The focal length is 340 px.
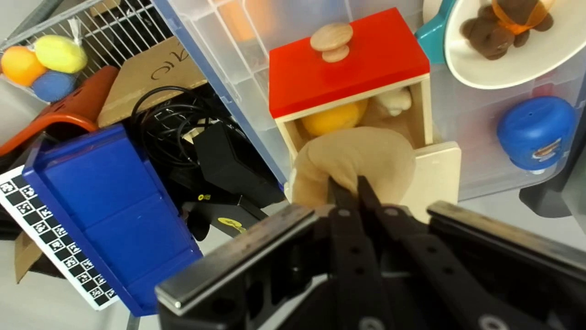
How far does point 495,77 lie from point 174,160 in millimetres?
471

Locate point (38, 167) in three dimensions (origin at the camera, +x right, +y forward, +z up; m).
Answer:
(-0.324, 0.429, -0.003)

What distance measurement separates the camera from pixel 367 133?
0.182m

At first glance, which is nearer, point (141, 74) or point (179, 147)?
point (179, 147)

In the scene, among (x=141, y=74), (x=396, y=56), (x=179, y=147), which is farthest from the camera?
(x=141, y=74)

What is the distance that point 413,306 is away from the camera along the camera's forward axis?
0.083 m

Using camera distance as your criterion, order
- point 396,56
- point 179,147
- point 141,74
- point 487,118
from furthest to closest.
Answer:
point 141,74 → point 179,147 → point 487,118 → point 396,56

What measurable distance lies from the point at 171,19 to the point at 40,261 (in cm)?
50.4

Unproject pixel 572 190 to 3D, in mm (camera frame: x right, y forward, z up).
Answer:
(454, 544, -42)

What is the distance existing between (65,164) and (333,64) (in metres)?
0.385

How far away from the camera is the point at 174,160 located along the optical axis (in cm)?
56.9

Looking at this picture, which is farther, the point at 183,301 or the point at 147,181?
the point at 147,181

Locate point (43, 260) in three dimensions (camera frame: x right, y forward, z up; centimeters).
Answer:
(-41.4, 56.0, -15.9)

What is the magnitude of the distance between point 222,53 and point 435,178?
22.3 cm

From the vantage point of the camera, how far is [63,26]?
0.625m

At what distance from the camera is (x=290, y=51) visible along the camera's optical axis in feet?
0.962

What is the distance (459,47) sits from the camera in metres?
0.314

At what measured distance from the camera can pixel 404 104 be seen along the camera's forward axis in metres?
0.275

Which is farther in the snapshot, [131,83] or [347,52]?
[131,83]

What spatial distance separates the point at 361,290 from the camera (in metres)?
0.078

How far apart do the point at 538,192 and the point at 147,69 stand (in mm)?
733

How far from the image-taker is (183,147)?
0.550 m
